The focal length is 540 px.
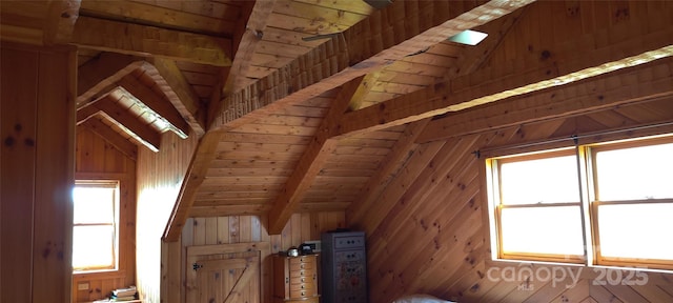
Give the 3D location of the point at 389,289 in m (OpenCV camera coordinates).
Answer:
(0.59, 1.54, 6.02)

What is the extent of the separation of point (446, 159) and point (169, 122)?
2573mm

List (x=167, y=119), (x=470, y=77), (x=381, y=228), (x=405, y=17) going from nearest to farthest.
1. (x=405, y=17)
2. (x=470, y=77)
3. (x=167, y=119)
4. (x=381, y=228)

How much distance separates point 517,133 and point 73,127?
3.48m

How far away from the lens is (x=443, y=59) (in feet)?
15.7

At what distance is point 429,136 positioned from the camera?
5.23 meters

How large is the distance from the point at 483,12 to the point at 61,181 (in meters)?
1.79

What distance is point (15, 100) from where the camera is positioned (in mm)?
2172

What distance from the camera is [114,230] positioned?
261 inches

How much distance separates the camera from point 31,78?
2223 mm

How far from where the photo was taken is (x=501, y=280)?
15.4ft

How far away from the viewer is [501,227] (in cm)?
482

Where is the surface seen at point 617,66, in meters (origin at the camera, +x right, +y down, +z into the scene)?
(1.30, -0.39, 2.48)

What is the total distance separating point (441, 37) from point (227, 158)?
11.4 ft

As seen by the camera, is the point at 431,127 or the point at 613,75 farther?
the point at 431,127

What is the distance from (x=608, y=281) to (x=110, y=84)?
4.13 metres

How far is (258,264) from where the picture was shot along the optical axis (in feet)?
19.5

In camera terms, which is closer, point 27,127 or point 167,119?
point 27,127

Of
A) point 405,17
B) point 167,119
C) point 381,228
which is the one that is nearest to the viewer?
point 405,17

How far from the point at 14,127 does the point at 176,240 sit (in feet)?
11.3

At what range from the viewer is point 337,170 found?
225 inches

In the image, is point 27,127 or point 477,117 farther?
point 477,117

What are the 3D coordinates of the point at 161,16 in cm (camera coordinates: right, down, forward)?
(-113, -87, 348)
